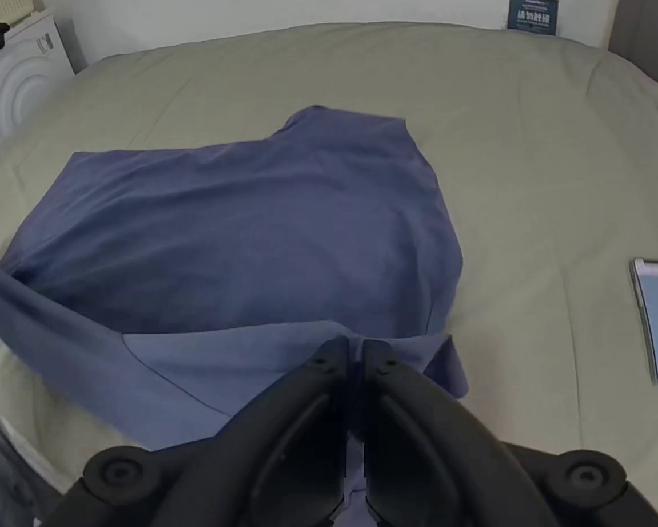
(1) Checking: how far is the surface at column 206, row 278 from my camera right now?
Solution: 307 mm from the camera.
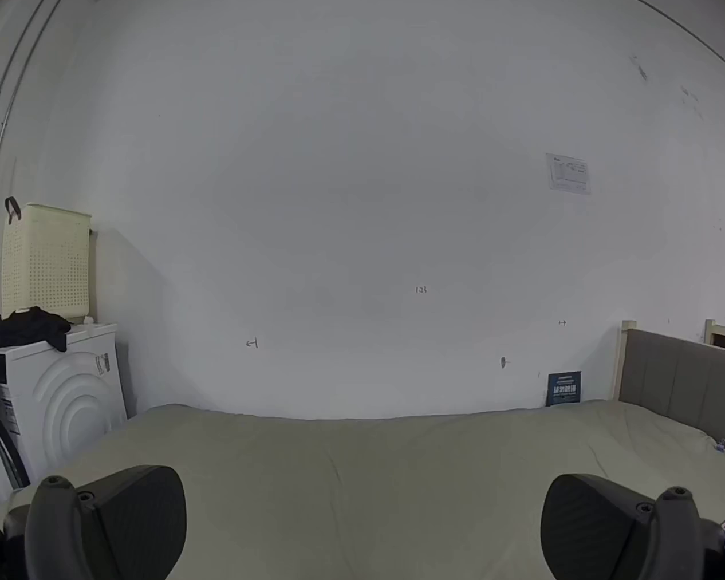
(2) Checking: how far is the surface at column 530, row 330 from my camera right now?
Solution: 1158 mm from the camera.
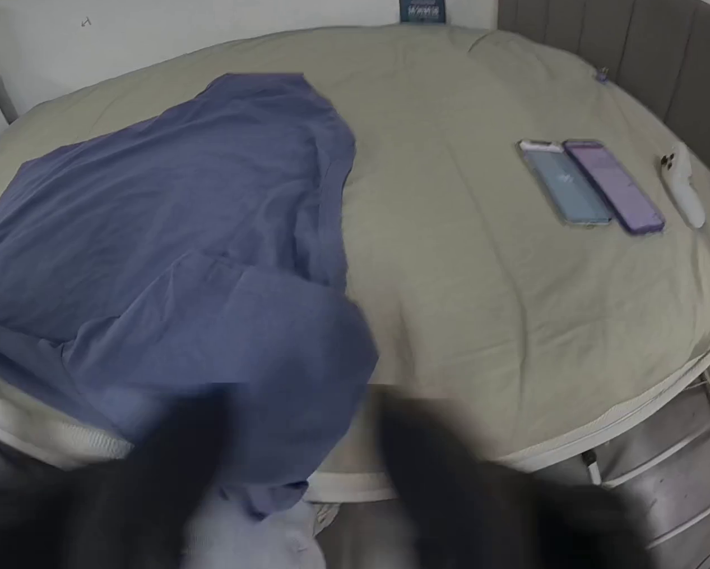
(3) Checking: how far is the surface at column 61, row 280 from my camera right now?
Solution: 221 mm from the camera.
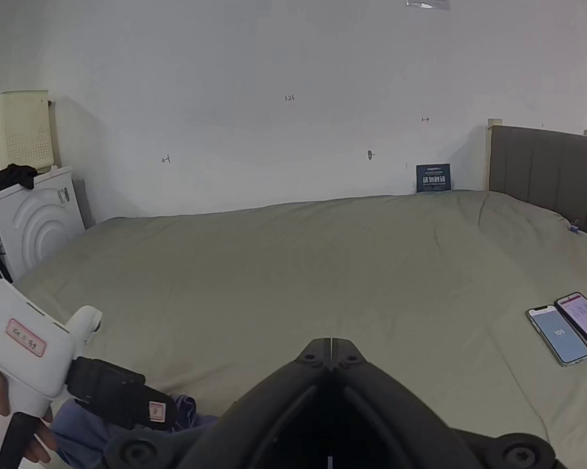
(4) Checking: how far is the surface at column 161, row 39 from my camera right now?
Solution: 1025 mm from the camera.
